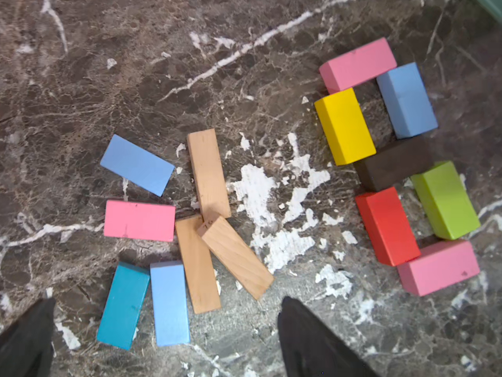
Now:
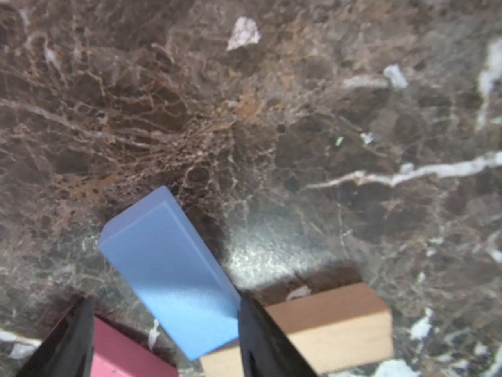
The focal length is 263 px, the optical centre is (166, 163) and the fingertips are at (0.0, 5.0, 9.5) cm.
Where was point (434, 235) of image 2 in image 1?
[218, 100]
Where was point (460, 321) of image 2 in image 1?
[259, 132]
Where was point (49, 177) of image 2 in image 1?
[60, 137]
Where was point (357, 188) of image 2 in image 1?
[176, 94]
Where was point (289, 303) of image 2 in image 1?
[178, 153]
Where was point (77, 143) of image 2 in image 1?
[67, 119]
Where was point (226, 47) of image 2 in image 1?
[107, 68]
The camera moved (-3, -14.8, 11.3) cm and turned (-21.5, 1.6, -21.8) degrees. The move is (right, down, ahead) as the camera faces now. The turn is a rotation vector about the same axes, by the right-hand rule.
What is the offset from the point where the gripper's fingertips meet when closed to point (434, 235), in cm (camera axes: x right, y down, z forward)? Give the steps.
In image 1: (218, 100)
Lens distortion: small
Corrected for the turn = (218, 100) rotated by (21.5, -1.6, 21.8) degrees = (262, 12)
Parallax in y = 12 - 235 = -223 px
Pixels from centre = 12 - 163 = -151 px
Depth = (focal length * move down - pixels from centre * move ahead) / parallax = (263 * (-14.8) - (-151) * 11.3) / (-223) = (-3892.4 - (-1706.3)) / (-223) = -2186.1 / (-223) = 9.8 cm
Right of the camera ≈ 10.0 cm
Down from the camera ≈ 2.5 cm
Offset = (right, down, depth) - fingertips = (10.0, 2.5, 9.8) - (0.0, 5.0, 9.5) = (10.0, -2.5, 0.3) cm
Between the fingers? no
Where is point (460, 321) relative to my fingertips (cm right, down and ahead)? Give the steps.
In image 1: (259, 132)
Lens distortion: small
Corrected for the turn = (259, 132) rotated by (21.5, -1.6, 21.8) degrees = (284, 67)
Parallax in y = 67 - 321 = -254 px
Pixels from centre = 67 - 163 = -96 px
Depth = (focal length * move down - pixels from centre * move ahead) / parallax = (263 * (-14.8) - (-96) * 11.3) / (-254) = (-3892.4 - (-1084.8)) / (-254) = -2807.6 / (-254) = 11.1 cm
Right of the camera ≈ 12.5 cm
Down from the camera ≈ 6.3 cm
Offset = (right, down, depth) - fingertips = (12.5, 6.3, 11.1) - (0.0, 5.0, 9.5) = (12.5, 1.3, 1.6) cm
Between the fingers? no
